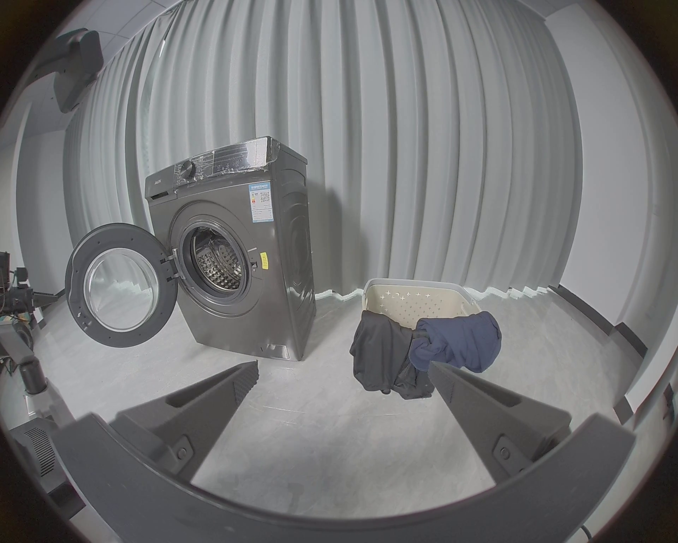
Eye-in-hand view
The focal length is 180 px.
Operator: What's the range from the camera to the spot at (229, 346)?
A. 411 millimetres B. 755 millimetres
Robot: B. 755 millimetres
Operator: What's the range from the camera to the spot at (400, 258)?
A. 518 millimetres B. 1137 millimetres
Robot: B. 1137 millimetres
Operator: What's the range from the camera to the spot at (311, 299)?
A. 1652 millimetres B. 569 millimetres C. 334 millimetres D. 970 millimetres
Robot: D. 970 millimetres
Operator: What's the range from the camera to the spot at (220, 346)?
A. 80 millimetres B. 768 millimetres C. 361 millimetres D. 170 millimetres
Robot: B. 768 millimetres
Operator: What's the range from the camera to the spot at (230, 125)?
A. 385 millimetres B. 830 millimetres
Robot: B. 830 millimetres
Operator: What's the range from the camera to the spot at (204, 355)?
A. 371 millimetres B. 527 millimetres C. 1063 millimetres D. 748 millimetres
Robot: D. 748 millimetres
